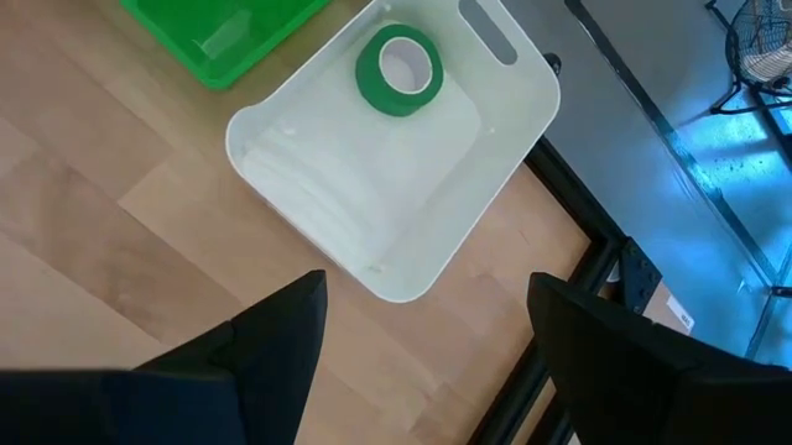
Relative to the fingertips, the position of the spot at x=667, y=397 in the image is lower.
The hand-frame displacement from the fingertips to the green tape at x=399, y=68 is 0.3 inches left, 2.2 inches up and 8.6 inches forward.
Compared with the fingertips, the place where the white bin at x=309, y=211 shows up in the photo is higher.
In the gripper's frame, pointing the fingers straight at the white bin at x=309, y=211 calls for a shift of 2.8 inches left and 1.5 inches down.
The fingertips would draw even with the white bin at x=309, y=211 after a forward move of 6.8 inches.
